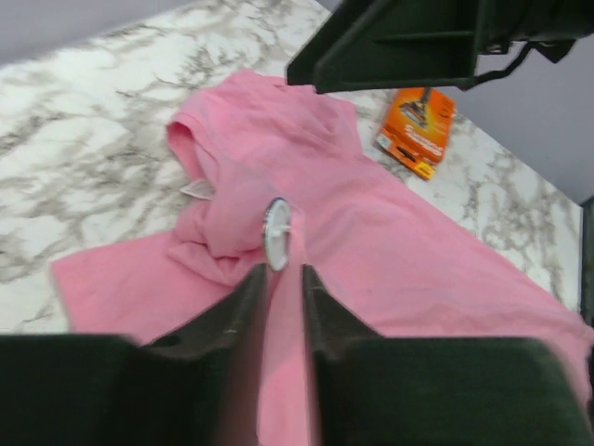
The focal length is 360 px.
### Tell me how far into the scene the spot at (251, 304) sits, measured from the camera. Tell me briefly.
Approximately 10.2 centimeters.

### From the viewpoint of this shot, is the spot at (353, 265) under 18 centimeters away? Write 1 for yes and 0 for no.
0

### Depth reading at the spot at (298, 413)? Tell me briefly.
Somewhere near 29.3 centimeters.

